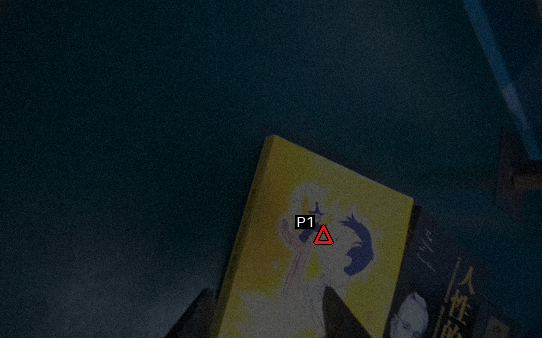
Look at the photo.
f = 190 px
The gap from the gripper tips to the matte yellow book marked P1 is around seven centimetres.
